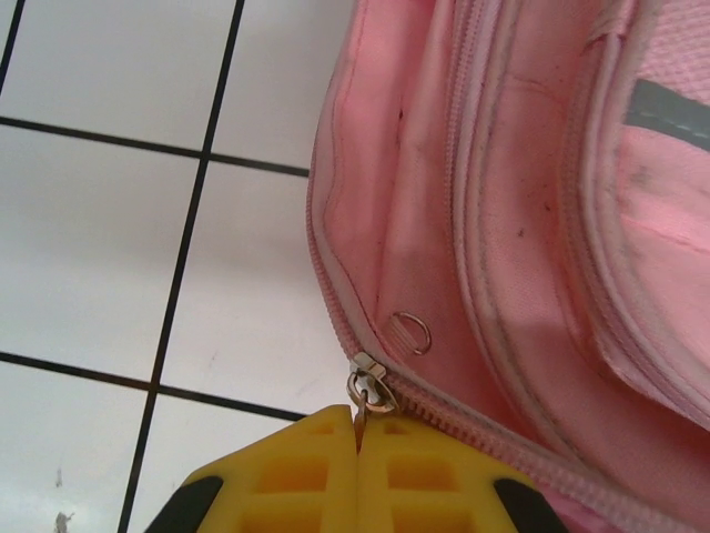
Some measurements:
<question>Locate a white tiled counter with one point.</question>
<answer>[100, 254]</answer>
